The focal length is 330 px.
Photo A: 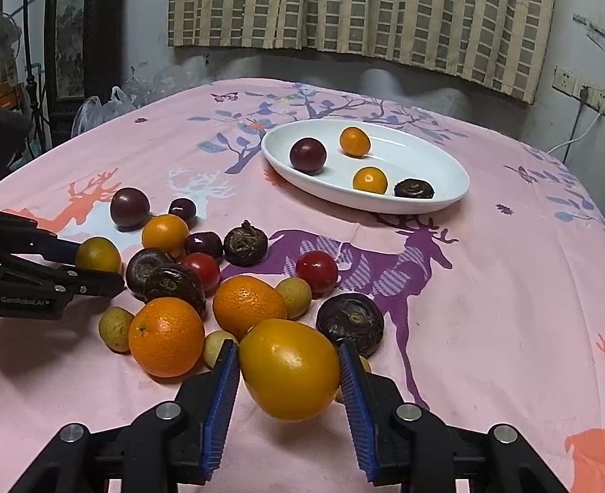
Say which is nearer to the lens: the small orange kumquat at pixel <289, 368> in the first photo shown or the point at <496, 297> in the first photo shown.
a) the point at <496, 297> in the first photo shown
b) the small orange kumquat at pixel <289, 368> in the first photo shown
b
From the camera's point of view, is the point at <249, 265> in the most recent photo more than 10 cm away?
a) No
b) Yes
b
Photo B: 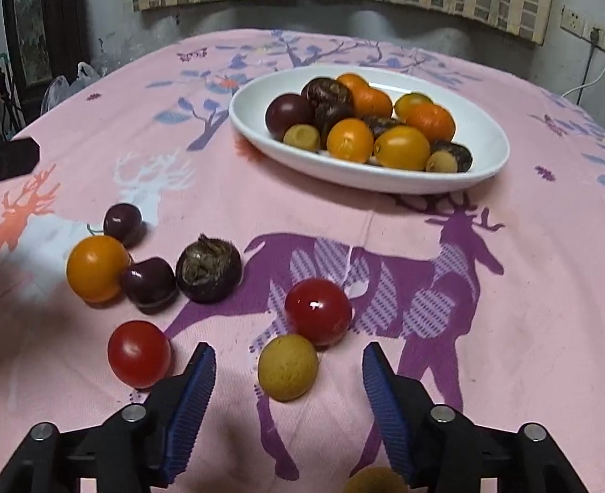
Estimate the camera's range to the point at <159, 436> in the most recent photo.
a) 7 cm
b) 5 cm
a
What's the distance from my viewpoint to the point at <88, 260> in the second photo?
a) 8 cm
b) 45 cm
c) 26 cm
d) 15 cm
d
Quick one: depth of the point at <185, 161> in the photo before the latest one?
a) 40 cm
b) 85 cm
a
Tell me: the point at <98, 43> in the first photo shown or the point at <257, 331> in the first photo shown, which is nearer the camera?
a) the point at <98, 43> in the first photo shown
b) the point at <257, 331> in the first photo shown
b
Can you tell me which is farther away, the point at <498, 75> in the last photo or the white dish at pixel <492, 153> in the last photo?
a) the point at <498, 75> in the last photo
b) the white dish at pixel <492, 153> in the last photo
a
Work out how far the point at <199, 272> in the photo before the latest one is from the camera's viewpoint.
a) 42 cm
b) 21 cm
b
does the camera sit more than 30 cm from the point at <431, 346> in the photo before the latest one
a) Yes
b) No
b
